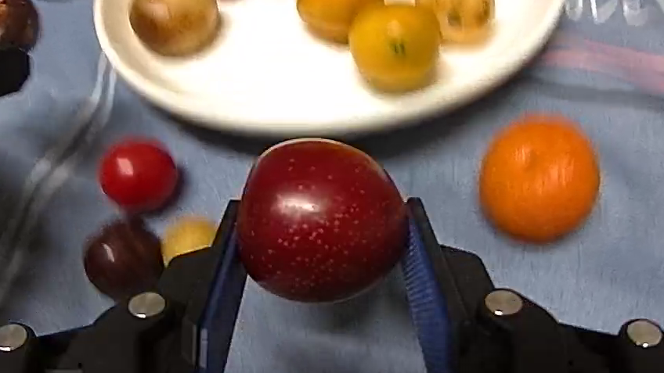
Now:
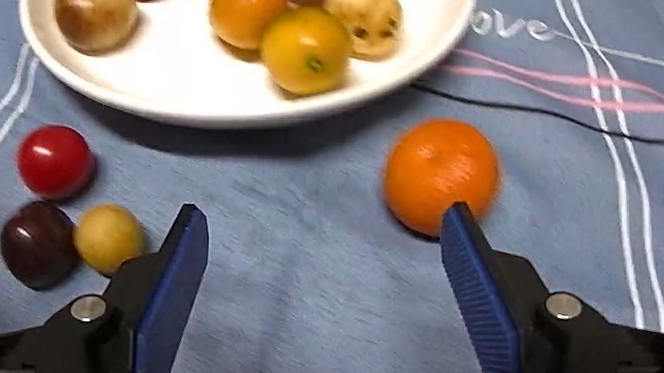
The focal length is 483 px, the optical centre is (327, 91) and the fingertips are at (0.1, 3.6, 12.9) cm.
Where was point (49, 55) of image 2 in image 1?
[125, 64]
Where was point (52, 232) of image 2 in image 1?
[135, 247]
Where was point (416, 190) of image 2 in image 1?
[511, 191]
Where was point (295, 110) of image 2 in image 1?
[386, 112]
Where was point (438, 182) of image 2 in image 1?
[535, 181]
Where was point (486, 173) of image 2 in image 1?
[585, 169]
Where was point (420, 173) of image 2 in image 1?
[516, 172]
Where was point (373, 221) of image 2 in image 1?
[468, 227]
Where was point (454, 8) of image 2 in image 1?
out of view
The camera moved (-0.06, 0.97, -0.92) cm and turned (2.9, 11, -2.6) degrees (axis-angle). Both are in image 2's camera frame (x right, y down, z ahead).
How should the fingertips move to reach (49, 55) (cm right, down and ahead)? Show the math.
Match in image 1: (125, 64)
Lens distortion: too large to triangulate
Estimated depth ≈ 18.8 cm
Right of the camera ≈ -12.3 cm
Down from the camera ≈ -1.6 cm
Offset = (right, down, depth) - fingertips = (-12.3, -1.6, 18.8) - (0.1, 3.6, 12.9) = (-12.4, -5.2, 5.9) cm
Between the fingers? no
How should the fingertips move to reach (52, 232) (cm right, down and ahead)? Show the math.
Match in image 1: (135, 247)
Lens distortion: too large to triangulate
Estimated depth ≈ 14.3 cm
Right of the camera ≈ -9.6 cm
Down from the camera ≈ 4.9 cm
Offset = (right, down, depth) - fingertips = (-9.6, 4.9, 14.3) - (0.1, 3.6, 12.9) = (-9.7, 1.3, 1.4) cm
Between the fingers? no
